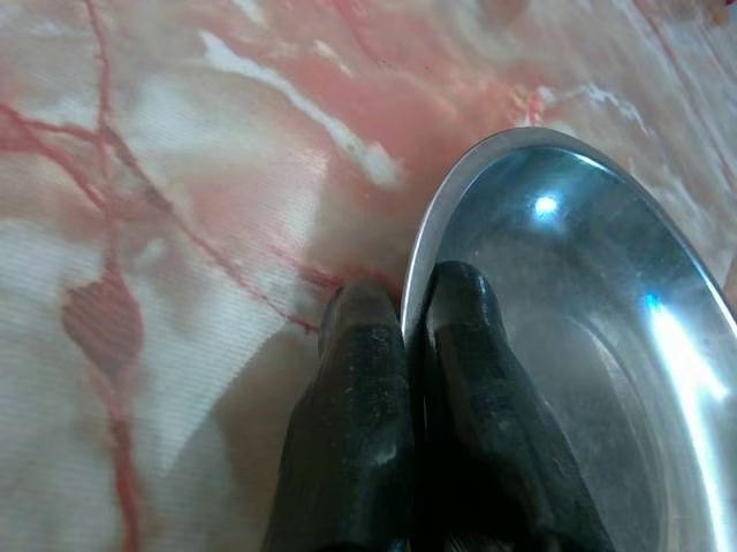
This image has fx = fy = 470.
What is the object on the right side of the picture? It is a shiny, silver-coloured metal dish.
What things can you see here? Metal dish, dark gripper fingers, marble-patterned surface
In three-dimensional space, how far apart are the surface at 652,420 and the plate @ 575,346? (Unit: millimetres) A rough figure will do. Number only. 44
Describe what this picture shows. Two dark gripper fingers hold the rim of a shiny metal dish above a white and reddish marble-patterned surface.
